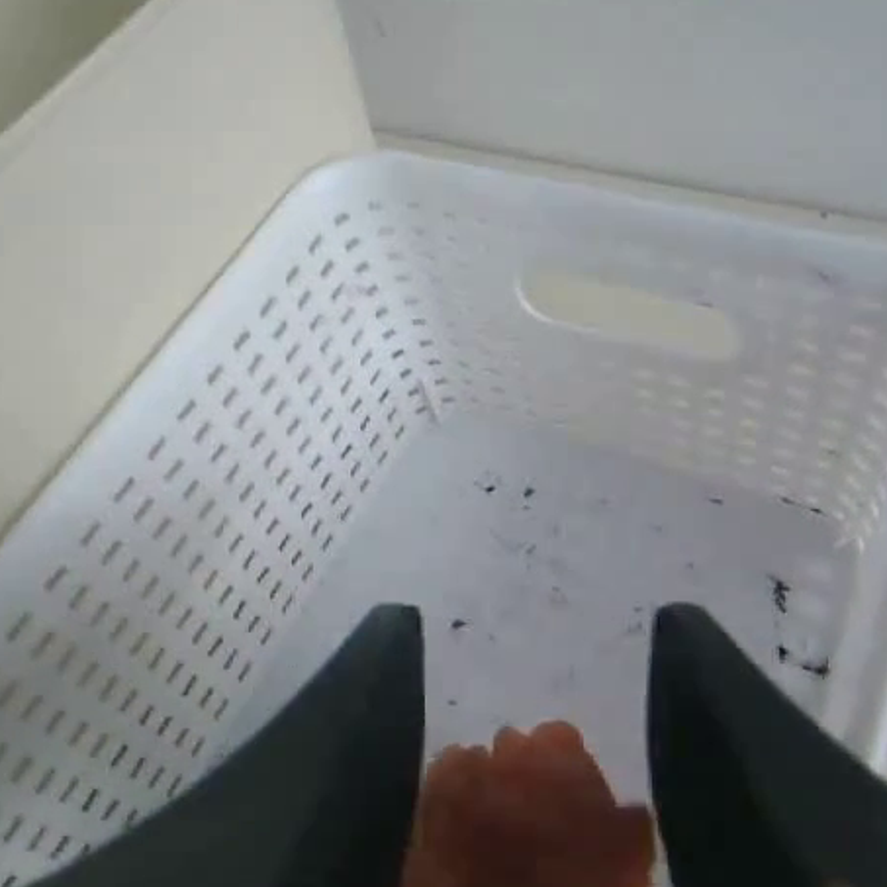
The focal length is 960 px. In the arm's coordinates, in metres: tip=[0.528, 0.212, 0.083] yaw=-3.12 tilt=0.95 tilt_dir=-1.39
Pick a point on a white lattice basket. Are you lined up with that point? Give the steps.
White lattice basket: at (284, 386)
Going straight down, the gripper lands at: (631, 828)
Gap right in the image ≈ -0.069 m
Gap up in the image ≈ 0.087 m
Image right, in the arm's axes = (cos(yaw), sin(yaw)) = (cos(-3.12), sin(-3.12)) = (-1.000, -0.022)
Image up, in the arm's axes = (-sin(yaw), cos(yaw)) = (0.022, -1.000)
Move = gap right × image right + gap up × image up = -0.069 × (-1.000, -0.022) + 0.087 × (0.022, -1.000) = (0.071, -0.085) m
Goal = tip + move = (0.528, 0.212) + (0.071, -0.085) = (0.599, 0.127) m
Length of the move = √(0.071² + (-0.085)²) = 0.111 m
Lined up (within 0.02 m)? 0.111 ≥ 0.02, so no
